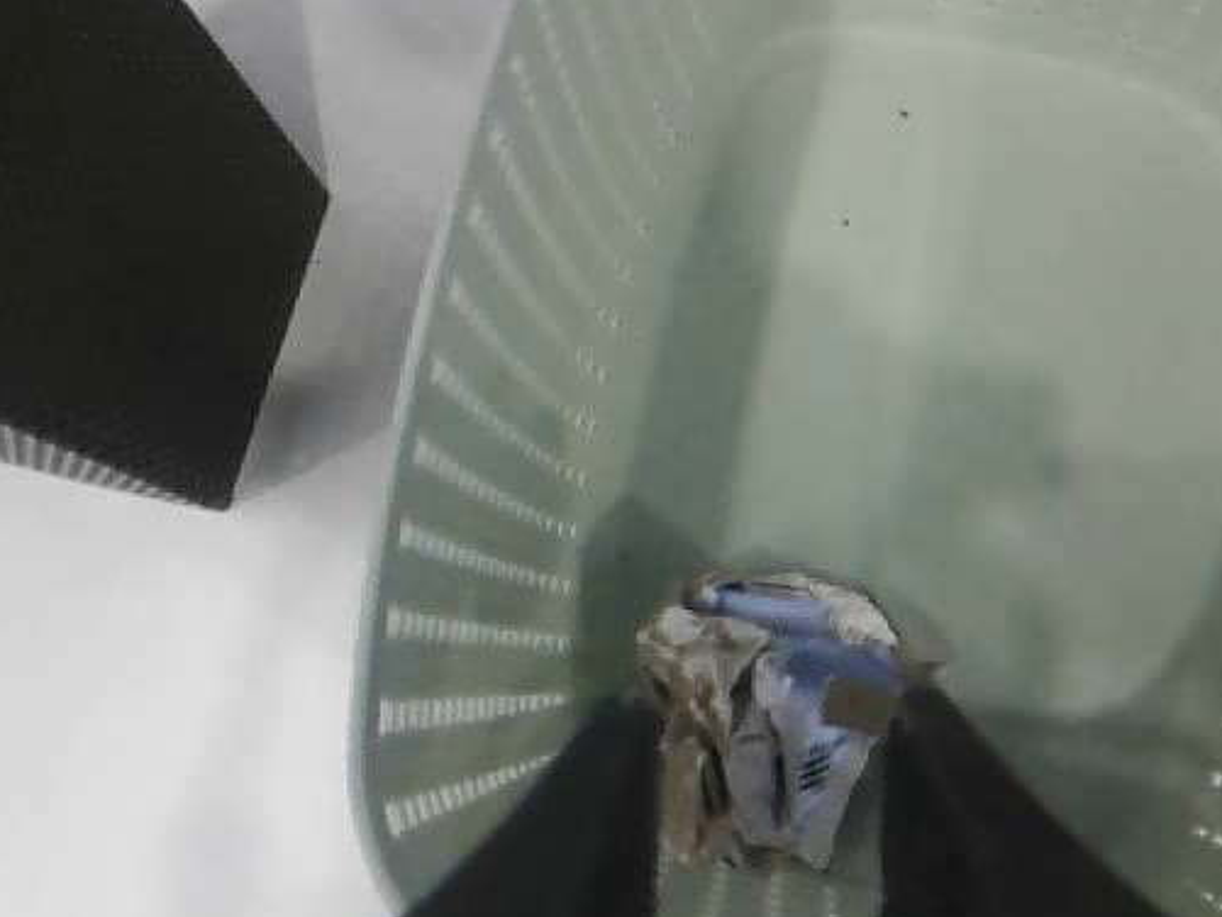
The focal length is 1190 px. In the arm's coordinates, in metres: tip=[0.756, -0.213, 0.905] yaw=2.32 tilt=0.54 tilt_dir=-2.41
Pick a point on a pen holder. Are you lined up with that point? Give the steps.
Pen holder: at (125, 208)
Where the gripper would land: (750, 678)
Error right in the image ≈ -0.093 m
Error up in the image ≈ 0.073 m
Image right, in the arm's axes = (cos(yaw), sin(yaw)) = (cos(2.32), sin(2.32)) = (-0.681, 0.732)
Image up, in the arm's axes = (-sin(yaw), cos(yaw)) = (-0.732, -0.681)
Move = error right · image right + error up · image up = -0.093 · (-0.681, 0.732) + 0.073 · (-0.732, -0.681) = (0.010, -0.118) m
Goal = tip + move = (0.756, -0.213) + (0.010, -0.118) = (0.766, -0.331) m
Distance to move = √(0.010² + (-0.118)²) = 0.118 m
Lined up (within 0.02 m)? 0.118 ≥ 0.02, so no
